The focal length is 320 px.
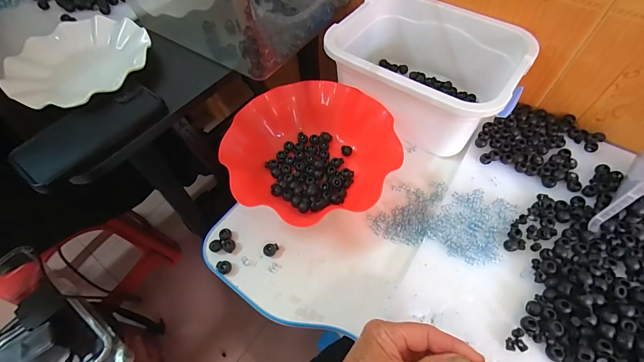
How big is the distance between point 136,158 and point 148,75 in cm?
11.9

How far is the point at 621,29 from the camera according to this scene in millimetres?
382

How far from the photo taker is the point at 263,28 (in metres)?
0.456

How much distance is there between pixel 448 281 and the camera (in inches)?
14.49

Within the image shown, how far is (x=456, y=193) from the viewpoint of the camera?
1.385ft

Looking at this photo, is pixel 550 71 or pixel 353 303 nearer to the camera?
pixel 353 303

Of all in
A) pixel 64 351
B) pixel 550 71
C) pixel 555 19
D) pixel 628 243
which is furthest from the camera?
pixel 64 351

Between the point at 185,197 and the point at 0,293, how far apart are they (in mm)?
516

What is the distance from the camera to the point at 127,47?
47.8 centimetres

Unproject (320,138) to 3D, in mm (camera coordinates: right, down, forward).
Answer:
(-2, -65, 488)

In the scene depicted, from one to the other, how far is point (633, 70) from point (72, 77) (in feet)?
2.438

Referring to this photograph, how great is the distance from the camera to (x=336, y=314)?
0.361 metres

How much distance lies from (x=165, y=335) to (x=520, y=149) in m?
1.020

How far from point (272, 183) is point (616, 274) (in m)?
0.422

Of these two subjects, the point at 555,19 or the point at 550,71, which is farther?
the point at 550,71

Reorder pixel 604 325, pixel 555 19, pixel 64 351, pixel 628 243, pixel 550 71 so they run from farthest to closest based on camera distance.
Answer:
pixel 64 351
pixel 550 71
pixel 555 19
pixel 628 243
pixel 604 325

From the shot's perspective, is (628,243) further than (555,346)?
Yes

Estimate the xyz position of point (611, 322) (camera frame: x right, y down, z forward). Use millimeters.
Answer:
(290, 142, 321)

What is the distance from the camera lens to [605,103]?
44.7 cm

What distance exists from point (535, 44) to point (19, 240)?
0.918m

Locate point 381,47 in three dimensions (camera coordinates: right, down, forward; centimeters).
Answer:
(10.6, -23.8, 56.9)

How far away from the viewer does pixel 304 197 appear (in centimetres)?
42.1

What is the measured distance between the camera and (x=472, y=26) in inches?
18.18
